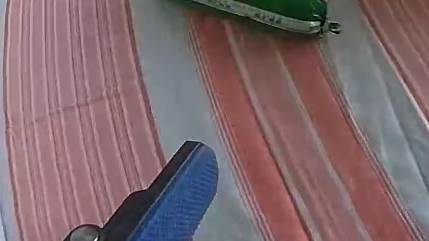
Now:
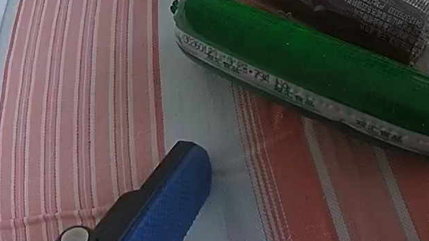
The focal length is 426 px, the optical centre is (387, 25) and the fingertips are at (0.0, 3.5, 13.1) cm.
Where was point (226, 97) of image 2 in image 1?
[176, 13]
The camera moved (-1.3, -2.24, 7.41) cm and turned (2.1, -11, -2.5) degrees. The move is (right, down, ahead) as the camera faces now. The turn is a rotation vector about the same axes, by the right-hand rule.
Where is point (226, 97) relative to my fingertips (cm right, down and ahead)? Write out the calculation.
In image 1: (176, 13)
Lens distortion: too large to triangulate
Estimated depth: about 11.9 cm
Right of the camera: about -4.8 cm
Down from the camera: about 2.1 cm
Offset = (right, down, depth) - fingertips = (-4.8, 2.1, 11.9) - (0.0, 3.5, 13.1) = (-4.8, -1.4, -1.2) cm
Between the fingers? maybe
